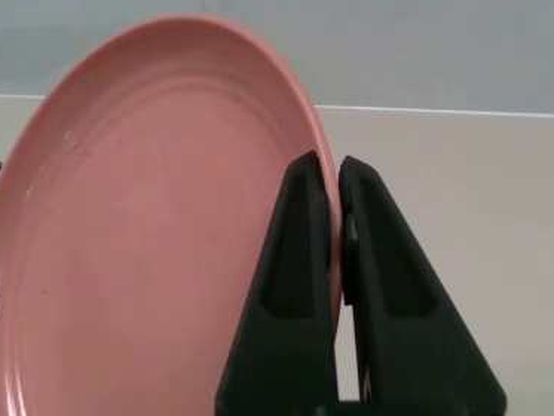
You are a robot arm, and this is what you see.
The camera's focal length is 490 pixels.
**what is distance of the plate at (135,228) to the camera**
6.9 inches

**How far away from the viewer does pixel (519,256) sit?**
17.6 inches

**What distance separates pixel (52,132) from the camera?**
7.5 inches

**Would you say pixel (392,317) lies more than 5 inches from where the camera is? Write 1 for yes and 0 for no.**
0

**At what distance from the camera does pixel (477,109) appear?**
25.8 inches

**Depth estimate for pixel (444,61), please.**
25.0 inches

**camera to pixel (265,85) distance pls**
5.6 inches

